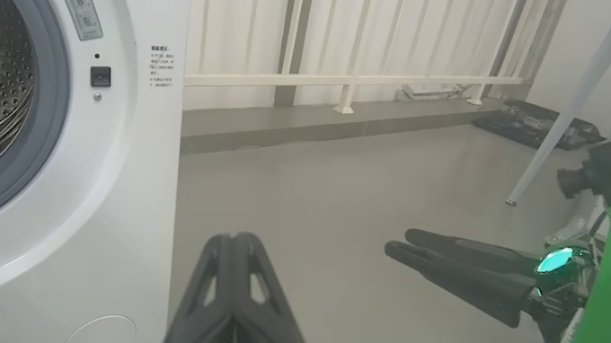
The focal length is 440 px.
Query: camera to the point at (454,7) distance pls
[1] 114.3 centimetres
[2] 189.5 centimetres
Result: 2
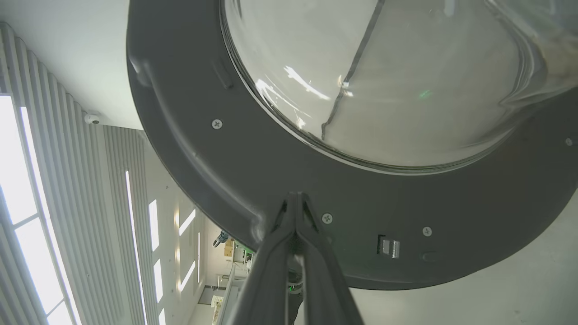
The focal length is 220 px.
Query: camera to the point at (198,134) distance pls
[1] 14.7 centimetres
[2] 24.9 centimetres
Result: 1
